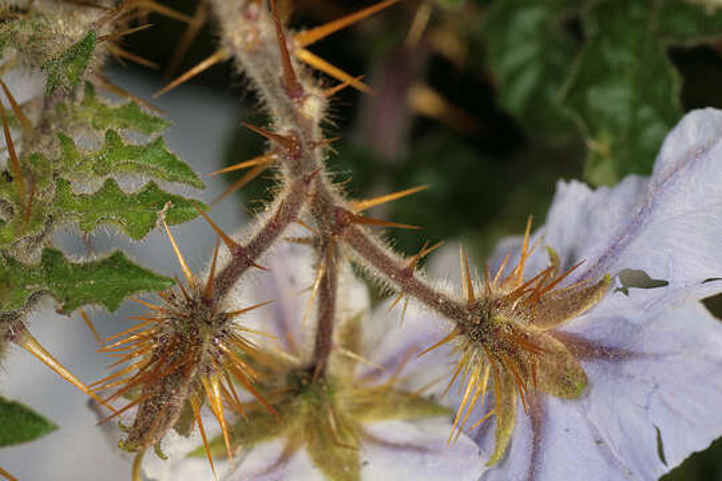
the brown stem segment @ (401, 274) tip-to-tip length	0.012 metres.
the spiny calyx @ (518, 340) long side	0.018 metres.
